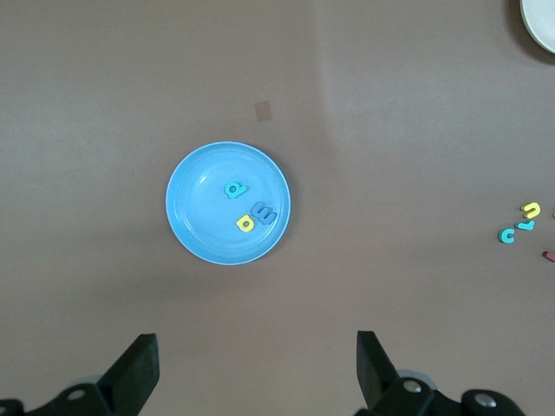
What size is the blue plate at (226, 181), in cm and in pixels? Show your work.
Real span ≈ 19.8 cm
Edges: (166, 203), (290, 203)
Span in pixels = 290 - 166 = 124 px
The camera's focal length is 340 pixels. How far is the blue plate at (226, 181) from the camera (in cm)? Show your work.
Distance = focal length * real span / span in pixels = 340 * 19.8 / 124 = 54.3 cm
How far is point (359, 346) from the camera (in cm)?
14.1
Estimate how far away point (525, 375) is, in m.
0.606
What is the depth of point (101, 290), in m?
0.583
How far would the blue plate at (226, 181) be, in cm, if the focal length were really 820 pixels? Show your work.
Distance = focal length * real span / span in pixels = 820 * 19.8 / 124 = 130.9 cm
